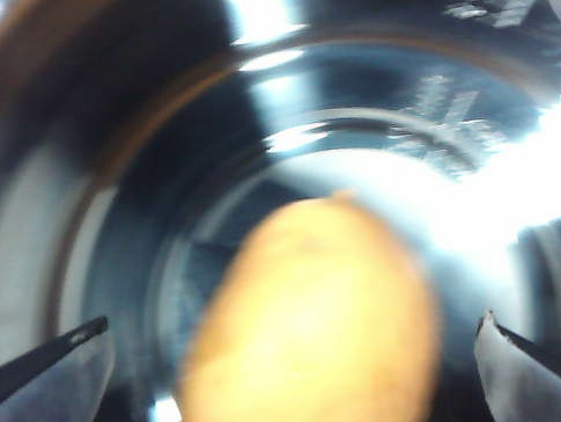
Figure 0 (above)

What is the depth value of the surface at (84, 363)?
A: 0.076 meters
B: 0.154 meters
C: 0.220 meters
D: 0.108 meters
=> D: 0.108 meters
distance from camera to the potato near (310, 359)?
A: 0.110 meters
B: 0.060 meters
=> A: 0.110 meters
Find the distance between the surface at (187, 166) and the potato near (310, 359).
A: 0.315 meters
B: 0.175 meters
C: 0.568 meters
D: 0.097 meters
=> D: 0.097 meters
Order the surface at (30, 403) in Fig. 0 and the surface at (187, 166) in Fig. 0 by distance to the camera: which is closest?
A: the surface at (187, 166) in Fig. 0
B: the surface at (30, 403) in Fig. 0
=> B: the surface at (30, 403) in Fig. 0
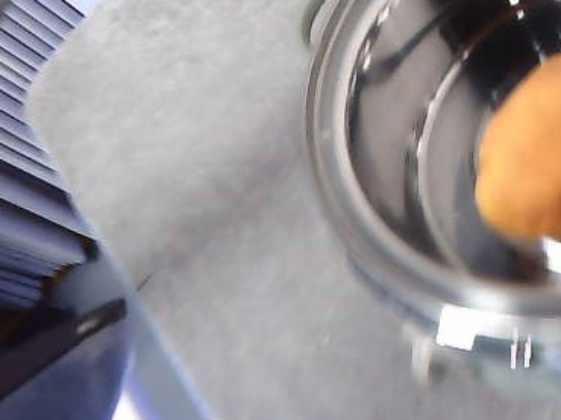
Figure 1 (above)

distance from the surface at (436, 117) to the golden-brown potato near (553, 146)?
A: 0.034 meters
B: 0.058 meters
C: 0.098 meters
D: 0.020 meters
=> C: 0.098 meters
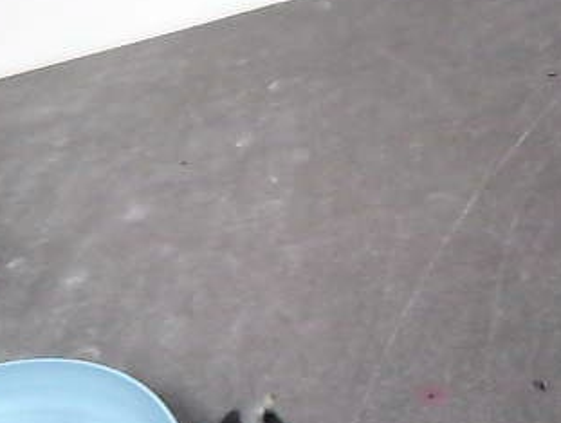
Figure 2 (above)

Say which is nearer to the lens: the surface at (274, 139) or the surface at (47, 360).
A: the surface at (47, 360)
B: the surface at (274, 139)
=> A: the surface at (47, 360)
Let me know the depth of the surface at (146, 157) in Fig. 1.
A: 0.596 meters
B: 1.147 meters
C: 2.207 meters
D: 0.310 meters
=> A: 0.596 meters
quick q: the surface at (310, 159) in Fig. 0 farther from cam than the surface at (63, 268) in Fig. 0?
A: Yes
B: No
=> A: Yes
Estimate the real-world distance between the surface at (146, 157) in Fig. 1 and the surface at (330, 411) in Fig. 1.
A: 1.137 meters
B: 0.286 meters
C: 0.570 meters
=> B: 0.286 meters
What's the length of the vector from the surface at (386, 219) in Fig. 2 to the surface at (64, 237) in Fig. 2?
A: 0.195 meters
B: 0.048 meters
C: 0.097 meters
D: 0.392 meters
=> A: 0.195 meters
